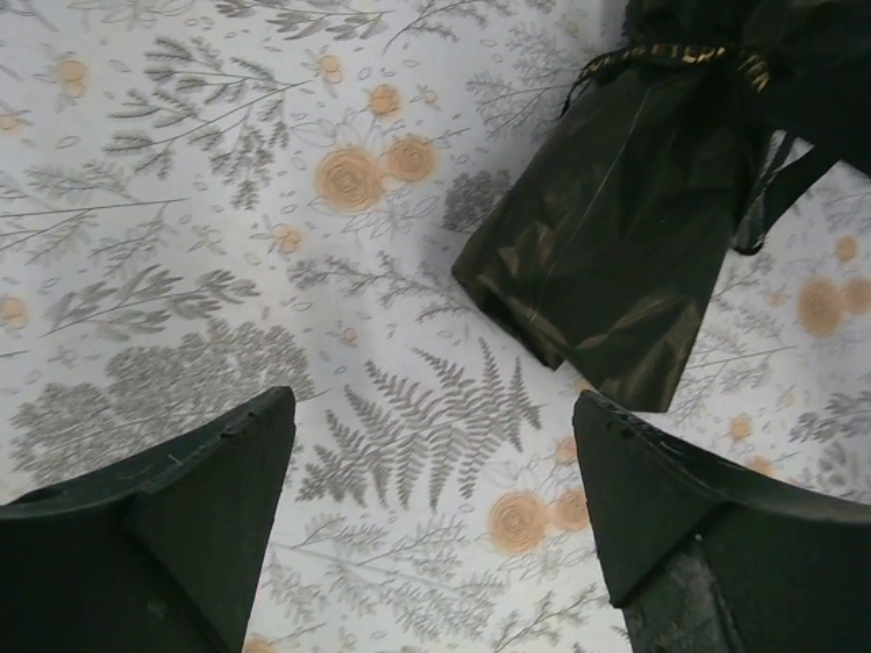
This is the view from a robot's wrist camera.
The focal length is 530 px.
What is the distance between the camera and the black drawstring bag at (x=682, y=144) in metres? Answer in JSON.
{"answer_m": 0.287}
